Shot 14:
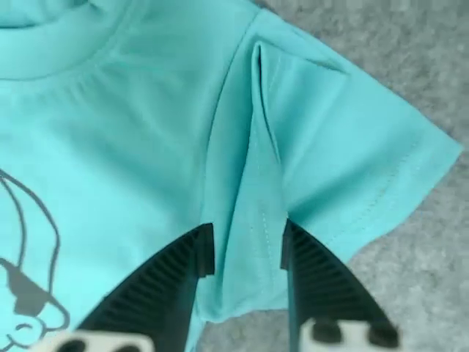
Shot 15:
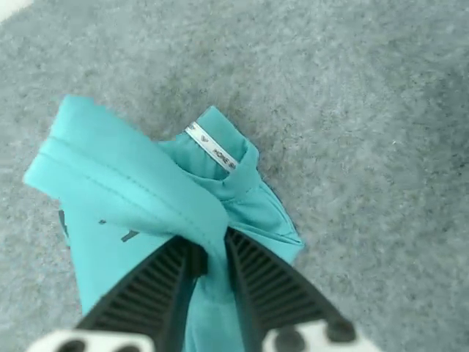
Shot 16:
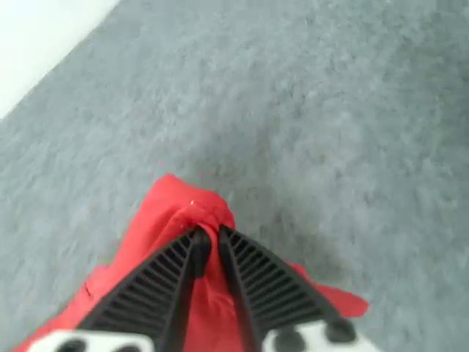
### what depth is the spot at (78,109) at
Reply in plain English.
Somewhere near 352 mm.

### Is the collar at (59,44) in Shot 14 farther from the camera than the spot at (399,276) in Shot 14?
No.

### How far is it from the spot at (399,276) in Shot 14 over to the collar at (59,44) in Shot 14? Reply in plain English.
189 mm

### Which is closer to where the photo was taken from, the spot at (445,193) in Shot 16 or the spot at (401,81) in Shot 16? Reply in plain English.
The spot at (445,193) in Shot 16, I think.

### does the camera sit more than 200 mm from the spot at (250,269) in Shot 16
No.

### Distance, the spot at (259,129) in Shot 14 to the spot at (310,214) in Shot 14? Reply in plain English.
About 44 mm, straight-line.

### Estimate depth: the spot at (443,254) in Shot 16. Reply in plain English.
It's roughly 240 mm from the lens.

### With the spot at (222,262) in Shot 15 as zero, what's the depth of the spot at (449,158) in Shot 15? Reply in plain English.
Just about 138 mm.

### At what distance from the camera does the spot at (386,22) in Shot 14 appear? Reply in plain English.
Somewhere near 139 mm.

